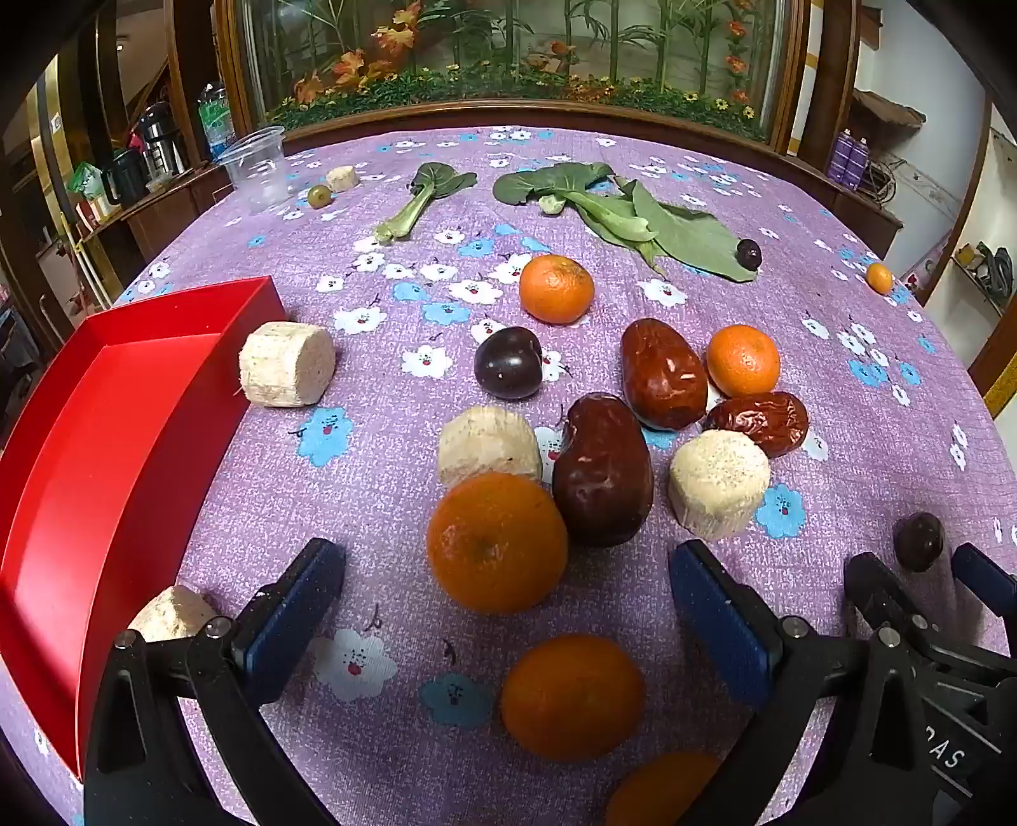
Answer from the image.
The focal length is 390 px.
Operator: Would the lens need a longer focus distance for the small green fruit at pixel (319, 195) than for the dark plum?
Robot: Yes
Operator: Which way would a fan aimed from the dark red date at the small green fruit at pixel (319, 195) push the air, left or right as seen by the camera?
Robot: Left
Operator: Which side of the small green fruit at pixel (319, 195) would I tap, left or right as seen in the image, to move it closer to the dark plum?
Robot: Left
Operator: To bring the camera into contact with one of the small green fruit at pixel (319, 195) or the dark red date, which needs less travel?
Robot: The dark red date
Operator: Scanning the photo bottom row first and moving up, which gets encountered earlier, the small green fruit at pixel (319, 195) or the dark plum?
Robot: The dark plum
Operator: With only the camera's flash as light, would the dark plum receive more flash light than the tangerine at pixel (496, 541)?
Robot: No
